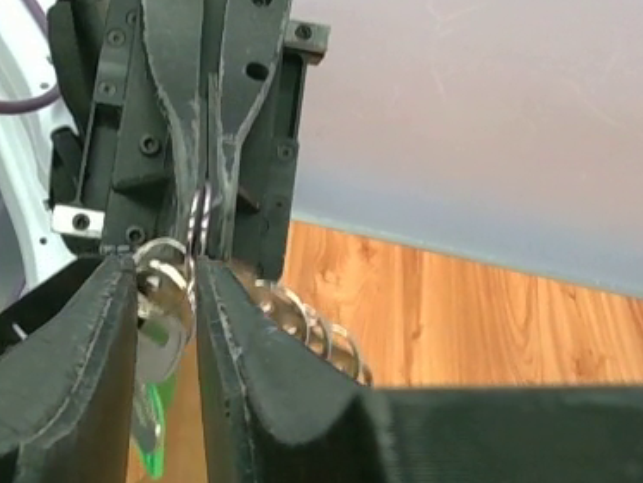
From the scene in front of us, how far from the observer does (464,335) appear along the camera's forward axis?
0.791m

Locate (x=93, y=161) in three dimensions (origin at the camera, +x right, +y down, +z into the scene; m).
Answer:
(-0.079, -0.028, 0.246)

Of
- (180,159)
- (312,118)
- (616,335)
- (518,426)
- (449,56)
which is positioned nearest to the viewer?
(518,426)

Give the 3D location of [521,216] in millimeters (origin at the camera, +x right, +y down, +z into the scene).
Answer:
(214, -29, 875)

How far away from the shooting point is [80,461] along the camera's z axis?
0.071 metres

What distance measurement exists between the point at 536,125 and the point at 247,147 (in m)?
0.597

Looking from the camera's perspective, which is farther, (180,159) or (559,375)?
(559,375)

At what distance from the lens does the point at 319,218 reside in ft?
2.920

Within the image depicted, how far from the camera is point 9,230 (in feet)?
2.341

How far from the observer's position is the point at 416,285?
0.816m

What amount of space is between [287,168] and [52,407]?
0.606 ft

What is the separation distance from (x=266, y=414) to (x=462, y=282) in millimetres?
777

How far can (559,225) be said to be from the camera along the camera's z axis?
0.881 m

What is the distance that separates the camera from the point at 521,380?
78.3 cm

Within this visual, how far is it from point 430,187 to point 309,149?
0.458ft

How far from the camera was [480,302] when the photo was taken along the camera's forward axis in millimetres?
826

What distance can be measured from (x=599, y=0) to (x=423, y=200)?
27.6 centimetres

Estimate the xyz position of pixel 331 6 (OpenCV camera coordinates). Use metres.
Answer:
(0.008, -0.219, 0.691)

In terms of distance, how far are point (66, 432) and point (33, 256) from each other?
1.589 ft

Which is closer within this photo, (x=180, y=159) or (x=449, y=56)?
(x=180, y=159)

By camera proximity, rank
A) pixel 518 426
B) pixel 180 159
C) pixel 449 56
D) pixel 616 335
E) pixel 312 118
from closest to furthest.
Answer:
pixel 518 426 → pixel 180 159 → pixel 449 56 → pixel 312 118 → pixel 616 335

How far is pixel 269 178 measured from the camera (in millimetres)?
248

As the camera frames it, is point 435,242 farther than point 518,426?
Yes
